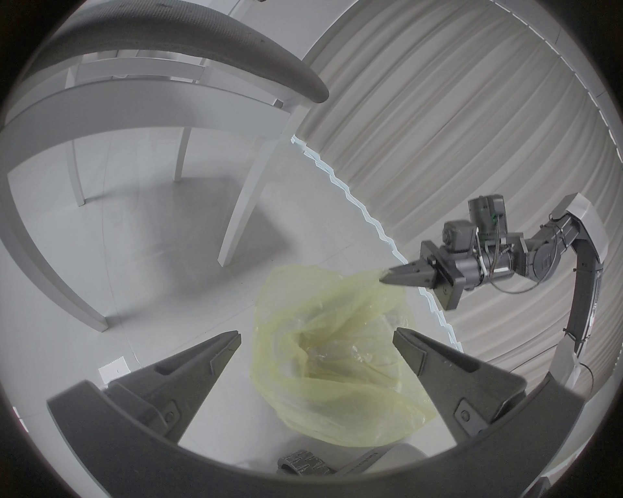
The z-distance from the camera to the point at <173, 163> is 49.7 centimetres.
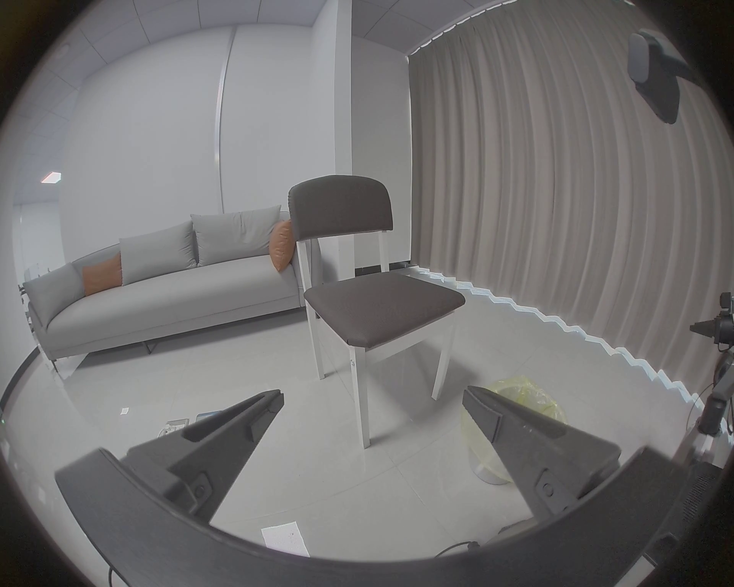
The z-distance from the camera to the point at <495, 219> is 146.0 centimetres.
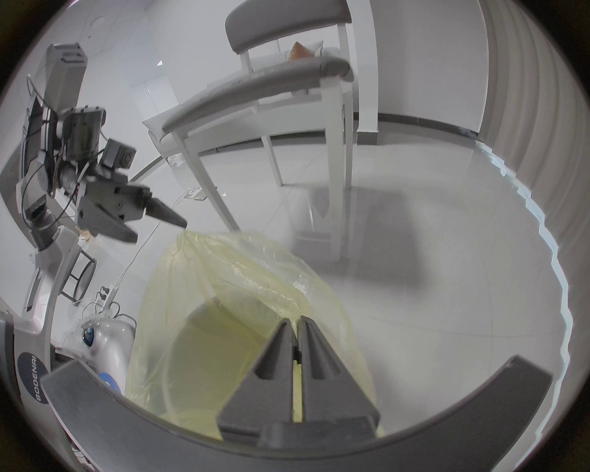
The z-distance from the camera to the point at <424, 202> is 52.3 centimetres.
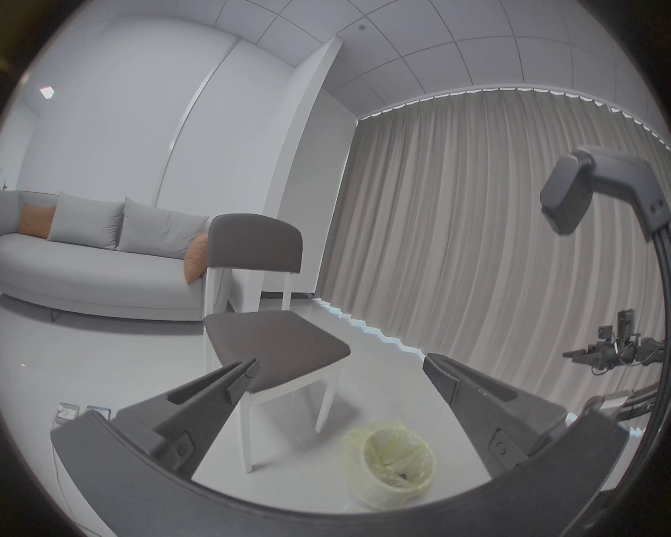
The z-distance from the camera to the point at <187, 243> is 113.8 centimetres.
